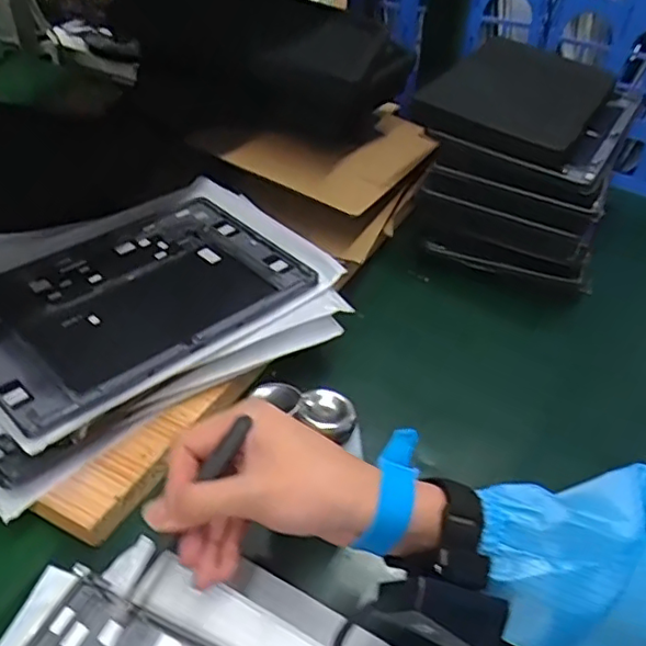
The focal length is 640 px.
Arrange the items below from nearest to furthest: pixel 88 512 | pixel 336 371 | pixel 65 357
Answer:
pixel 88 512, pixel 65 357, pixel 336 371

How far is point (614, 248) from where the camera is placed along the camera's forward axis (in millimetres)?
821

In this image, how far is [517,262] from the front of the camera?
658 millimetres

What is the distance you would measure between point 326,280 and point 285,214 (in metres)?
0.134

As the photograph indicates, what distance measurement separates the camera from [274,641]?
0.343 m

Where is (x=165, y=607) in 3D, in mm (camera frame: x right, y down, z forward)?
(-88, 158, 351)

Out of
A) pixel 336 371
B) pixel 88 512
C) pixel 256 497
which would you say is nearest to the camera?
pixel 256 497

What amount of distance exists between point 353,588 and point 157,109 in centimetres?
57.7

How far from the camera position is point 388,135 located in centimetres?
80.3

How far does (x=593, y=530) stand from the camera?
1.106 ft

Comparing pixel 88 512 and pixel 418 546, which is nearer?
pixel 418 546

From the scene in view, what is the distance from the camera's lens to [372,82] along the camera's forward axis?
71.1 centimetres

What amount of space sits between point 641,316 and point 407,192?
28.5 centimetres

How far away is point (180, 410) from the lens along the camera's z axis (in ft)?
1.615

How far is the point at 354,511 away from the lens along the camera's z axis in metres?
0.322

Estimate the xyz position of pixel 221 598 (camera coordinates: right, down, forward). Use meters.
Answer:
(-0.058, 0.156, 0.355)

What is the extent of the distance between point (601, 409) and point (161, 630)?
502 millimetres

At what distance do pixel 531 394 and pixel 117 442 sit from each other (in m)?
0.409

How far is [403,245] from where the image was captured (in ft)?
2.255

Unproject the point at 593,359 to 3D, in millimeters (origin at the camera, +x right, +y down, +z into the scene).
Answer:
(286, 39, 664)

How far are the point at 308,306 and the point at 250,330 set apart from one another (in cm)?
5.8

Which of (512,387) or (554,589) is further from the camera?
(512,387)

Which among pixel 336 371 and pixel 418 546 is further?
pixel 336 371
